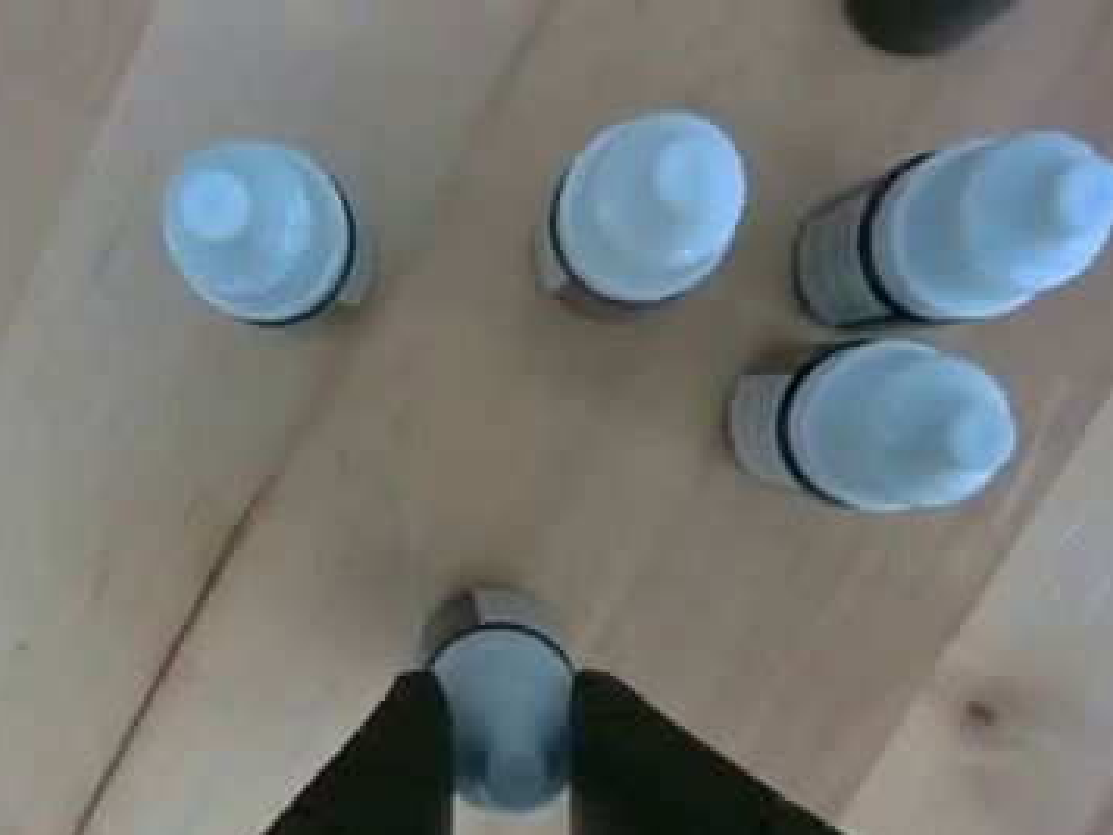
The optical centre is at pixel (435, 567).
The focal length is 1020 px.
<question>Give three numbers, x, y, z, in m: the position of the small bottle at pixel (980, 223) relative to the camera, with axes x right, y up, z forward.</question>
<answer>(0.051, 0.031, 0.093)</answer>
